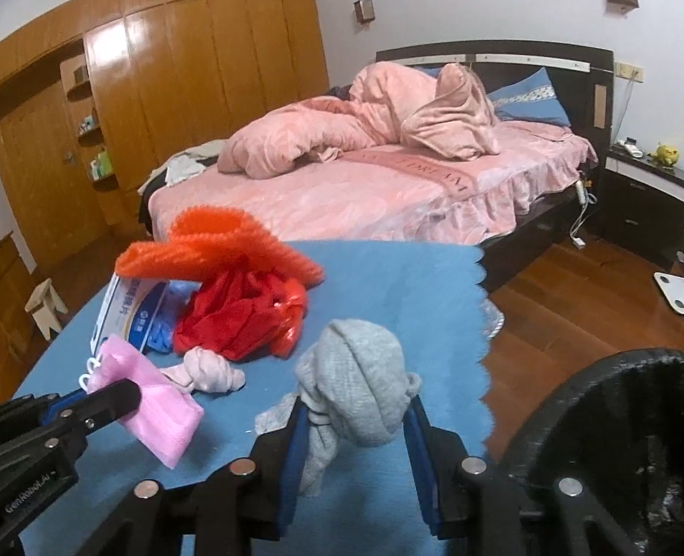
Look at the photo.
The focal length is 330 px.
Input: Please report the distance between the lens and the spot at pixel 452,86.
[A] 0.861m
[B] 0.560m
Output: [A] 0.861m
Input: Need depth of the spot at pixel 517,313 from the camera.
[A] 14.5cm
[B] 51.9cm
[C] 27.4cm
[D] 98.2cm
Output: [D] 98.2cm
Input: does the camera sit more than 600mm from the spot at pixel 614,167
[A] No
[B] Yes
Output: [B] Yes
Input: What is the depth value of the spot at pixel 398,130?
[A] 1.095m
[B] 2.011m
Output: [A] 1.095m
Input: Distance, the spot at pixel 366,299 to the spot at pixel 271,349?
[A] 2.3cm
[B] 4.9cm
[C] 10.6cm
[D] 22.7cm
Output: [C] 10.6cm
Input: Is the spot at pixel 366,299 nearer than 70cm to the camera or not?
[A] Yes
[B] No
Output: [A] Yes
